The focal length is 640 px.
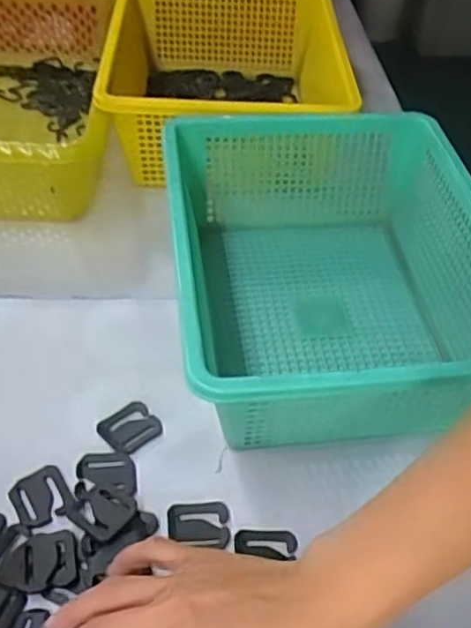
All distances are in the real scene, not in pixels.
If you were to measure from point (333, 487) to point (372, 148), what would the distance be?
0.316m

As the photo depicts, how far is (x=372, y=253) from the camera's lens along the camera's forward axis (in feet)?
1.959

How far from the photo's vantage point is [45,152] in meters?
0.541

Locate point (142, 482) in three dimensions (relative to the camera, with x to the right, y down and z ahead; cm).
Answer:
(-6.1, 11.4, 42.0)

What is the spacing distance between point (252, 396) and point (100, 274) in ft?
0.838

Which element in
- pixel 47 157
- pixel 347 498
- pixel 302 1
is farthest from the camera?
pixel 302 1

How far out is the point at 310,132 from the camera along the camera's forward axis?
0.575 metres

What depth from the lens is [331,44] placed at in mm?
827

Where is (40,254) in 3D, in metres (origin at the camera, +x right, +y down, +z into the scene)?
(-0.170, -0.049, 0.580)

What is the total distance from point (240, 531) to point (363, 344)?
0.635 ft

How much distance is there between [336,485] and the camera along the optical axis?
1.391ft

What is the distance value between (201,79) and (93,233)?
298 mm

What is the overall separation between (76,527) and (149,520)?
1.77 inches

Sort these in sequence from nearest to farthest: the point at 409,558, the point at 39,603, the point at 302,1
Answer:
the point at 409,558
the point at 39,603
the point at 302,1

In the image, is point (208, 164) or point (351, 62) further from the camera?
point (351, 62)

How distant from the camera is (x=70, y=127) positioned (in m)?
0.720

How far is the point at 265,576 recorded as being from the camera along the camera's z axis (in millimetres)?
292

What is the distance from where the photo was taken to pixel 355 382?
36.1cm

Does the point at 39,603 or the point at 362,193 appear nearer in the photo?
the point at 39,603

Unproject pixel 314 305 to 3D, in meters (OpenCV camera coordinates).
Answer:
(0.068, -0.005, 0.545)

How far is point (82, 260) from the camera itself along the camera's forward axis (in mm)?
578

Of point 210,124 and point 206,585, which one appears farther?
point 210,124

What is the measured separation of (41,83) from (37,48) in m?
0.070
